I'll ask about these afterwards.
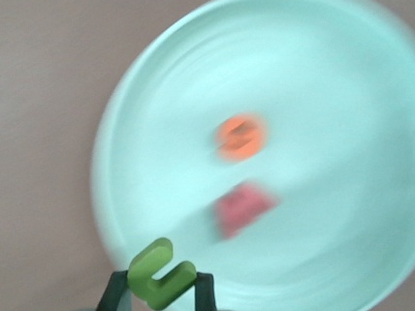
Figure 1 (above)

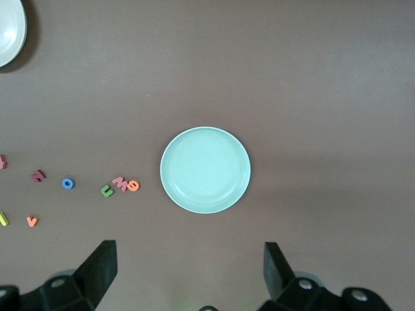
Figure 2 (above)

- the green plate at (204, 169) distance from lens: 571 mm
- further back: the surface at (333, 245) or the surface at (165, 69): the surface at (333, 245)
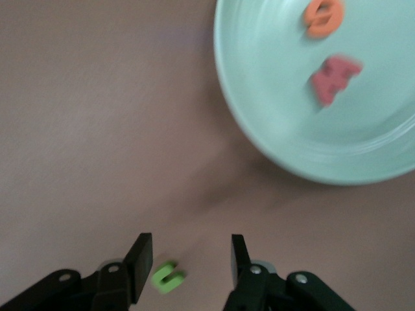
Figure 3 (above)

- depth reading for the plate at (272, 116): 186 mm
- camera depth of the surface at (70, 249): 223 mm
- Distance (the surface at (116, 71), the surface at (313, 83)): 146 mm
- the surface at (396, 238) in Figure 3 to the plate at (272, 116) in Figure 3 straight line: 163 mm
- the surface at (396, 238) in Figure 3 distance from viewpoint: 222 mm
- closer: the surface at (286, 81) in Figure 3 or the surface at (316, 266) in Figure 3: the surface at (286, 81) in Figure 3
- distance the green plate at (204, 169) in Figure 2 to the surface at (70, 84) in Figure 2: 345 mm
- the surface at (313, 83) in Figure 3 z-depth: 184 mm
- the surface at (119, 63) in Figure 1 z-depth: 210 mm
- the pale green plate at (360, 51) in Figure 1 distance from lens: 215 mm
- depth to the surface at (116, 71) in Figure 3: 185 mm
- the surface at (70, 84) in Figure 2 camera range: 536 mm
